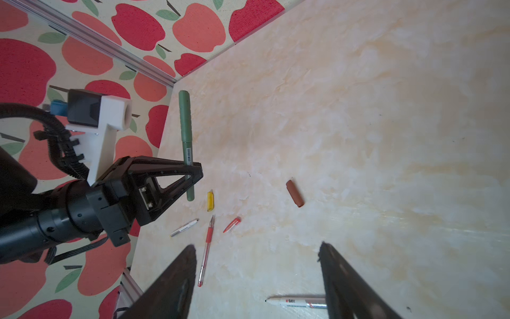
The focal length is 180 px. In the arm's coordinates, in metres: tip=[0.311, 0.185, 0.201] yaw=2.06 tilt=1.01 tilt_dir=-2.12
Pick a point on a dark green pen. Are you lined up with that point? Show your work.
Dark green pen: pixel (185, 132)
Spot straight below the gripper: (349, 238)
Error right in the image ≈ -0.111 m
Error up in the image ≈ 0.106 m
Image right, in the arm's axes = (cos(yaw), sin(yaw)) = (cos(2.06), sin(2.06)) = (-0.470, 0.883)
Image up, in the arm's axes = (-sin(yaw), cos(yaw)) = (-0.883, -0.470)
Move = error right × image right + error up × image up = -0.111 × (-0.470, 0.883) + 0.106 × (-0.883, -0.470) = (-0.041, -0.148) m
Target = tip + move = (0.311, 0.185) + (-0.041, -0.148) = (0.270, 0.037) m
Distance to move = √((-0.041)² + (-0.148)²) = 0.154 m
Lined up (within 0.02 m)? 0.154 ≥ 0.02, so no
